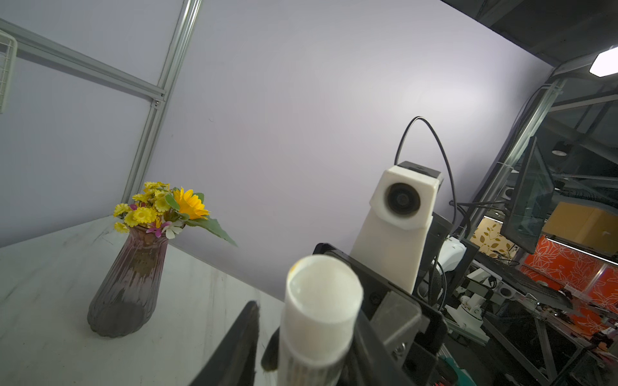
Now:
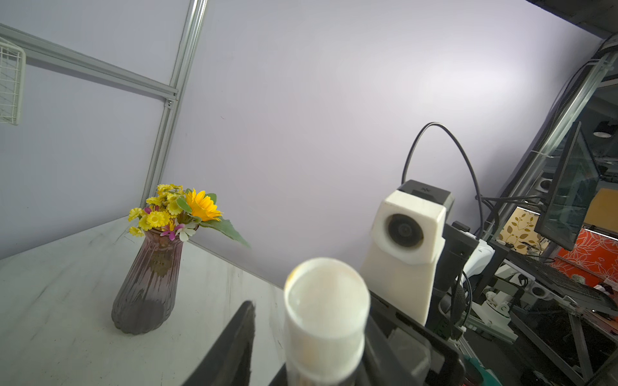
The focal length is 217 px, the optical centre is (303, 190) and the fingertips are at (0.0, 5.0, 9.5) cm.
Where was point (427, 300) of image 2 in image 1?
[416, 270]
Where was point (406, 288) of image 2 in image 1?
[398, 258]
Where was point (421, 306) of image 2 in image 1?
[409, 276]
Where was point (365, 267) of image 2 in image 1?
[359, 243]
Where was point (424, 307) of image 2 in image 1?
[411, 277]
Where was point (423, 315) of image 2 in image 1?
[410, 285]
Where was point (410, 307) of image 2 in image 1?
[399, 278]
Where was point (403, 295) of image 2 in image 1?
[393, 266]
